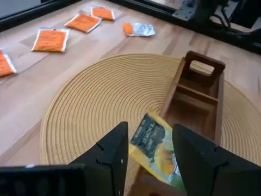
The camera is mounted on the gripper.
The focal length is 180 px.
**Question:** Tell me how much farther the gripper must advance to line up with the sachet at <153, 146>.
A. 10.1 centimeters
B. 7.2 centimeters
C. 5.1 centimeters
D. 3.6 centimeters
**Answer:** C.

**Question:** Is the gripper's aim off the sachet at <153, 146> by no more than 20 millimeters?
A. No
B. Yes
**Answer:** A.

